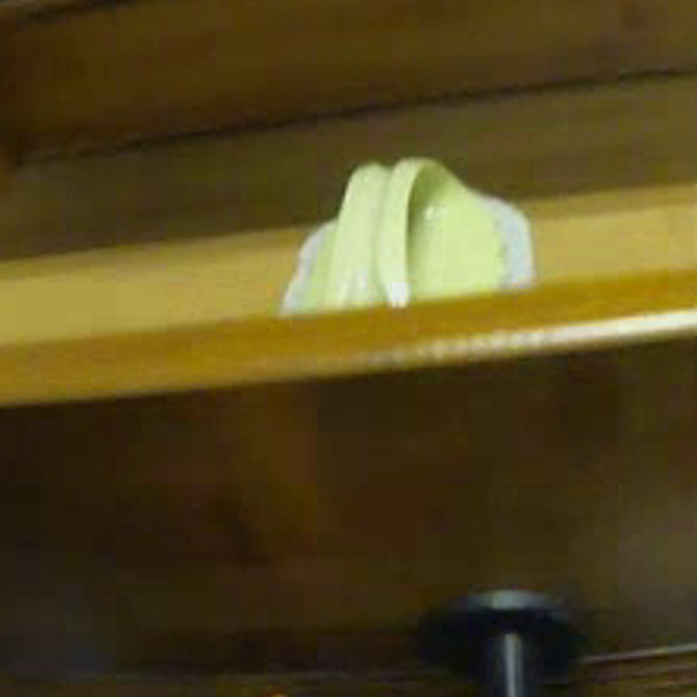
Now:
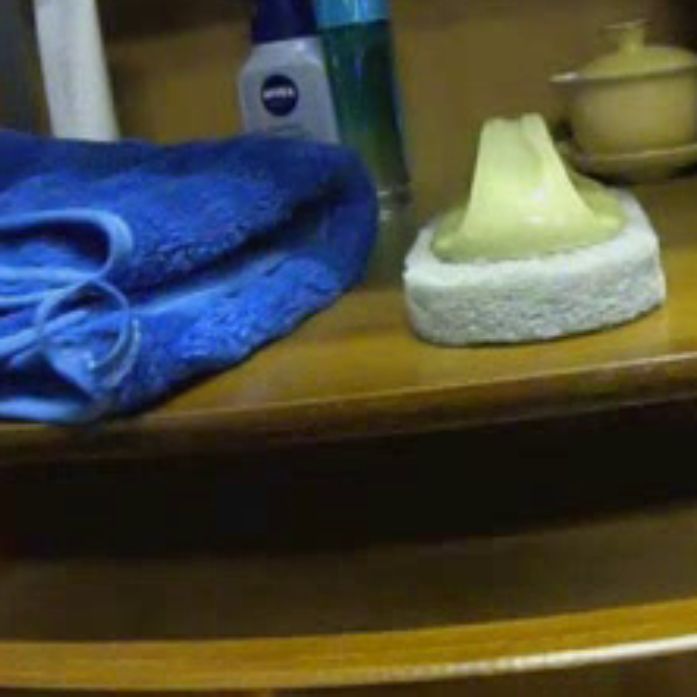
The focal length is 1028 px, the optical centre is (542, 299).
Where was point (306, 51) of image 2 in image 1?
out of view
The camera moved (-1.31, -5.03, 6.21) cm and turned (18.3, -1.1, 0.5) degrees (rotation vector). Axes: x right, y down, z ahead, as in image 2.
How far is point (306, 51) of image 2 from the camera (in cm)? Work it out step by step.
Same point in image 1: out of view, so can't triangulate
Estimated depth ~ 50.8 cm
